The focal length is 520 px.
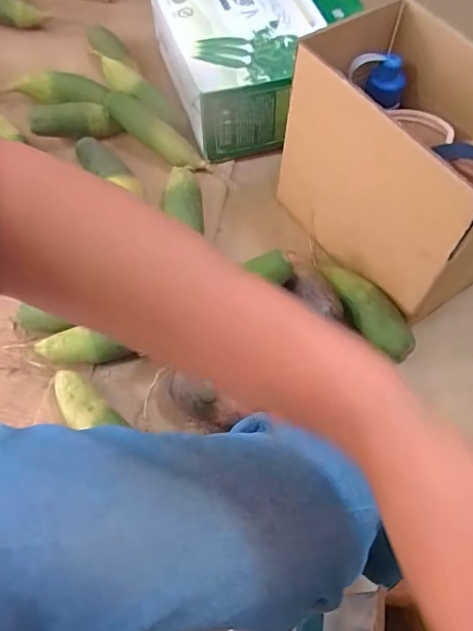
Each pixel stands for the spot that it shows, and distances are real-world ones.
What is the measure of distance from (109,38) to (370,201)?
68.3 cm

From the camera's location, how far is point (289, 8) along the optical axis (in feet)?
3.067

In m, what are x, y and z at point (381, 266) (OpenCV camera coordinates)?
(0.225, -0.076, 0.788)

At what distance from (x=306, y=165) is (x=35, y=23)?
0.723 metres

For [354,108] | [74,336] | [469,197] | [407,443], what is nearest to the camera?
[407,443]

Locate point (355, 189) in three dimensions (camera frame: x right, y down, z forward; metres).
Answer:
(0.175, -0.184, 0.749)

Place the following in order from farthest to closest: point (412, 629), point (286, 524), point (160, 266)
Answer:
point (412, 629) > point (286, 524) > point (160, 266)

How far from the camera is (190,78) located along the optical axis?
87.3cm

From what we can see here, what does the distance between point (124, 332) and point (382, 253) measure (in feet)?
2.009

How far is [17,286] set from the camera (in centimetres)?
25.6

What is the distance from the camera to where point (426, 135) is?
2.394 ft

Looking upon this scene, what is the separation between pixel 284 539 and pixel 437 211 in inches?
19.38

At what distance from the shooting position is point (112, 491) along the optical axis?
0.271 m

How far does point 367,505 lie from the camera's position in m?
0.279

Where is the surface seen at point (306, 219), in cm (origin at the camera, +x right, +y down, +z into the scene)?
(11.8, -16.0, 86.3)

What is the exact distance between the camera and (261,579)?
24.3cm

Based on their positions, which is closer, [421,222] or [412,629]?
[412,629]

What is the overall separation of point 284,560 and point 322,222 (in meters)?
0.667

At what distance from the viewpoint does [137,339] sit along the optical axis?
0.762ft

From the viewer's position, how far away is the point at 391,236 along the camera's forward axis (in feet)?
2.424

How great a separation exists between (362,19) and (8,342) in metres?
0.677

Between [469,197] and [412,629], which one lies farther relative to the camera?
[469,197]
